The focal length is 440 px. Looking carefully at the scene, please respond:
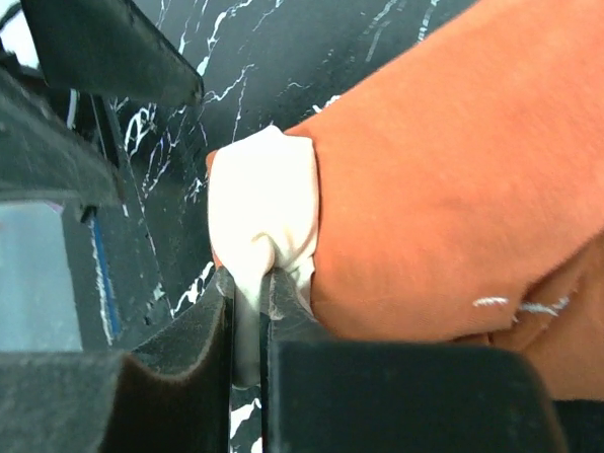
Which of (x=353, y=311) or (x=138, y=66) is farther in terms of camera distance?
(x=138, y=66)

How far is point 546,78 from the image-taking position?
10.1 cm

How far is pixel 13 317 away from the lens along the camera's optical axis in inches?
19.73

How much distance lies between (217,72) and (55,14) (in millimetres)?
76

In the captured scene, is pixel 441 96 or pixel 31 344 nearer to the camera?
pixel 441 96

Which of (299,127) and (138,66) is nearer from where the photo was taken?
(299,127)

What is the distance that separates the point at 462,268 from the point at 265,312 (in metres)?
0.046

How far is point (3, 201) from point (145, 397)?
0.395 feet

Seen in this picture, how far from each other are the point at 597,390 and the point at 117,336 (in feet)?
0.829

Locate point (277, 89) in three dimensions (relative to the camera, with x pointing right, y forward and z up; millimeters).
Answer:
(-11, 183, 57)

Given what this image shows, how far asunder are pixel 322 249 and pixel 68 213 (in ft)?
1.055

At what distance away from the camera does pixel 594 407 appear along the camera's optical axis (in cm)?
9.5

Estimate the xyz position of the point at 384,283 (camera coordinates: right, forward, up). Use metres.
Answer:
(0.021, 0.116, -0.015)

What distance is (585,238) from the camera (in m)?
0.091

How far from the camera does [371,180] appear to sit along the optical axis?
12.5cm

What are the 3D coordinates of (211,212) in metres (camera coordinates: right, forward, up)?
(-0.030, 0.143, 0.005)

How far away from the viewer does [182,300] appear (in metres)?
0.219

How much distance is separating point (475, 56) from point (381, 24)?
47mm

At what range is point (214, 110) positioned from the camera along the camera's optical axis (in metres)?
0.217

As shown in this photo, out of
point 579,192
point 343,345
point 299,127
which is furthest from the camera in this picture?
point 299,127

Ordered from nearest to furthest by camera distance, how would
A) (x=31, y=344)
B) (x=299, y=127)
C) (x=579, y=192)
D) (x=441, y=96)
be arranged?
1. (x=579, y=192)
2. (x=441, y=96)
3. (x=299, y=127)
4. (x=31, y=344)

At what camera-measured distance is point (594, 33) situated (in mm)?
96

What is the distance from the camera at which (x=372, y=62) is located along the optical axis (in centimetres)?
14.9
